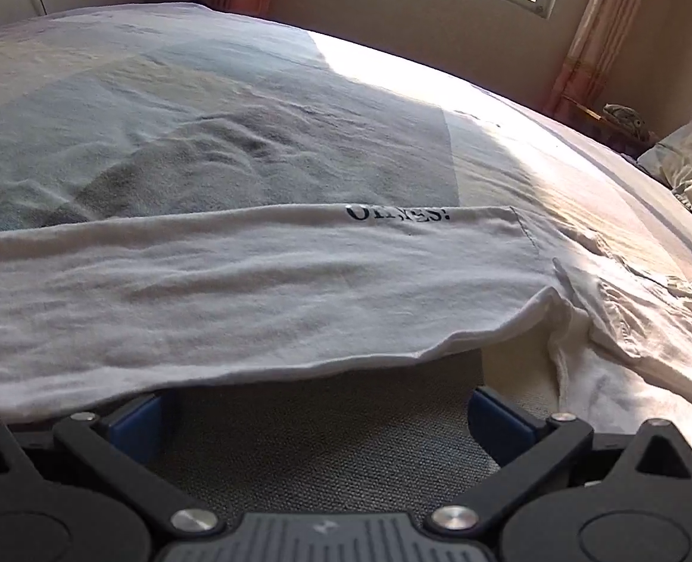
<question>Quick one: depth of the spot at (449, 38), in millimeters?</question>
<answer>I'd say 2125 millimeters.</answer>
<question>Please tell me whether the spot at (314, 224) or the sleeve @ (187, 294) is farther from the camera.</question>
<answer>The spot at (314, 224) is farther.</answer>
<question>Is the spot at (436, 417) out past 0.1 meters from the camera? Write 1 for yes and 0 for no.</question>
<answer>1</answer>
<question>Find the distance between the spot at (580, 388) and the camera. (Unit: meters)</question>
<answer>Around 0.216 meters.</answer>
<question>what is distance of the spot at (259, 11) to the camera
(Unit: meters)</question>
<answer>Looks like 2.015 meters.</answer>
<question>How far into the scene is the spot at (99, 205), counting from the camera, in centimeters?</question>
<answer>About 22.0 centimeters from the camera.</answer>
